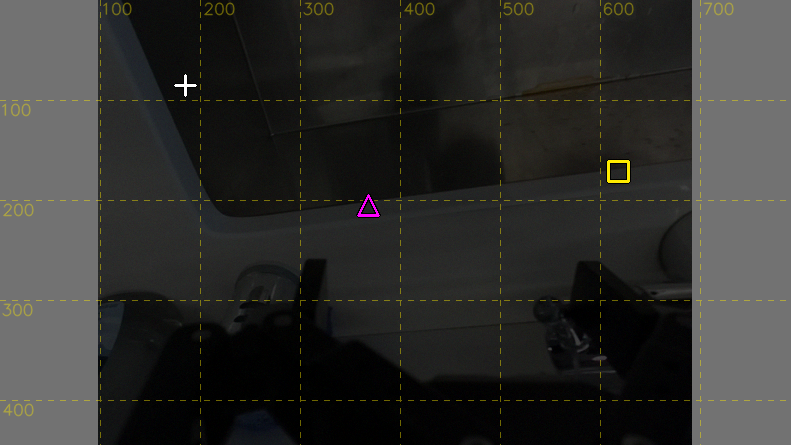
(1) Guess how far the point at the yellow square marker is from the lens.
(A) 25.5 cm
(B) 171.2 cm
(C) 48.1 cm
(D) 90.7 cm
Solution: A
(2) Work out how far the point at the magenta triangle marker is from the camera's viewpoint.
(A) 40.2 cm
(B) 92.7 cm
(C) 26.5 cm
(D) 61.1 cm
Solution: C
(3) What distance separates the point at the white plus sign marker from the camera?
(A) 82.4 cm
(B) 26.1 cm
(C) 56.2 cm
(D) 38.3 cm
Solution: B
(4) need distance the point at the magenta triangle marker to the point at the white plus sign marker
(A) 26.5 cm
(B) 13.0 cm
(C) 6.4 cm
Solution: B
